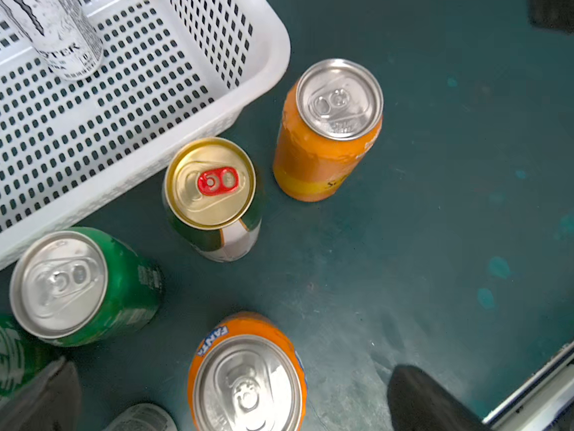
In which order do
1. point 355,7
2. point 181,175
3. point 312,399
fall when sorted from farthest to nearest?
point 355,7 → point 312,399 → point 181,175

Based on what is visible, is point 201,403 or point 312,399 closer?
point 201,403

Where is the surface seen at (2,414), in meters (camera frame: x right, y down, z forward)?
(-0.064, 0.042, 0.068)

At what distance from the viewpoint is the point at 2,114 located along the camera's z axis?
11.45 inches

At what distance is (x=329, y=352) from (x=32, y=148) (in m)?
0.324

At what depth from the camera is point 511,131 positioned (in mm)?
352

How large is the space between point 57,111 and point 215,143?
0.218m

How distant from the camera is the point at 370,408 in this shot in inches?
11.20

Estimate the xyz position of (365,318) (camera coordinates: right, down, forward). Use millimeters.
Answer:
(62, 79, 298)

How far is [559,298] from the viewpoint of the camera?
32.1 cm

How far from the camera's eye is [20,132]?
290mm

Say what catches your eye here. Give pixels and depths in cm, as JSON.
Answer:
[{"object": "upright Fanta can", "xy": [246, 398], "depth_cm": 16.7}]

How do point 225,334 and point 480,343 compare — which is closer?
point 225,334

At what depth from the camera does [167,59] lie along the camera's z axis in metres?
0.320

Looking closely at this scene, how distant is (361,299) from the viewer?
0.988 feet

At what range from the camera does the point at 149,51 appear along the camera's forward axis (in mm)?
320

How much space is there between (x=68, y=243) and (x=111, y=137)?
0.156 m

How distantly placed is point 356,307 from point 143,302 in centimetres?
17.4
